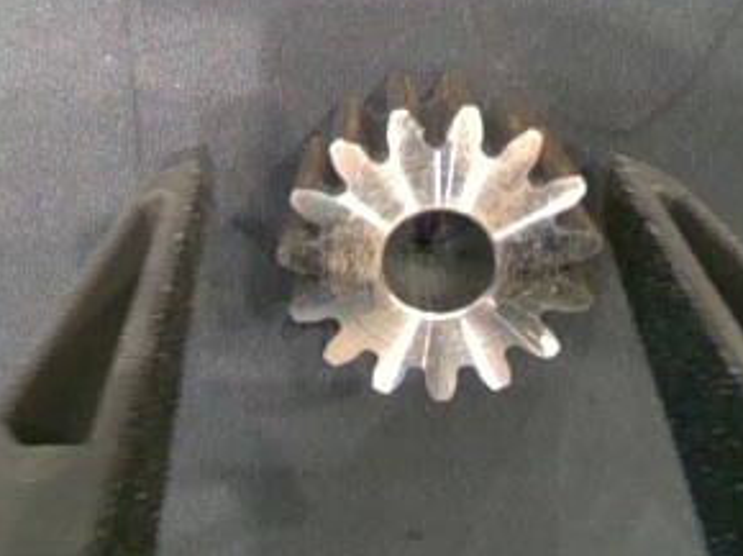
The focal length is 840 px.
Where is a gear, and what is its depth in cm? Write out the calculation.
Pixel: (434, 249)
Endpoints: (326, 348), (548, 139)
Apparent size = sqrt((548 - 326)^2 + (348 - 139)^2) = 305 px
Physical size ≈ 4.0 cm
Depth = focal length * physical size / apparent size = 840 * 4.0 / 305 = 11.0 cm
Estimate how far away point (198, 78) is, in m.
0.12
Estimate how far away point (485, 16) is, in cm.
11.9
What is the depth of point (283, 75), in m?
0.12
